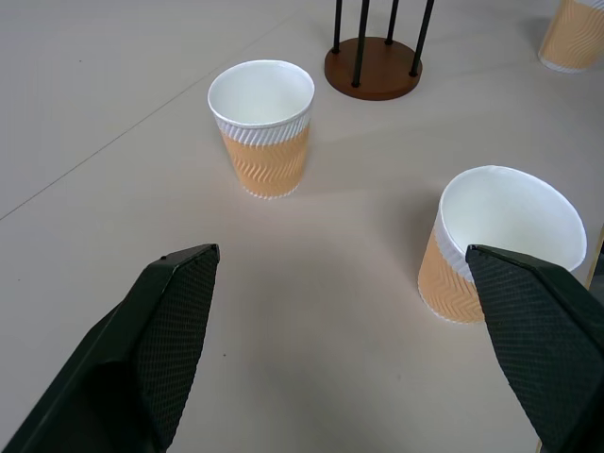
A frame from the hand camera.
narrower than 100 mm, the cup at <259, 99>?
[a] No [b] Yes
[b]
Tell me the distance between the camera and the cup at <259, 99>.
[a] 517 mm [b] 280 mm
[b]
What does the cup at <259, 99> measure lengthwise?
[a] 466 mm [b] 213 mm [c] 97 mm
[c]
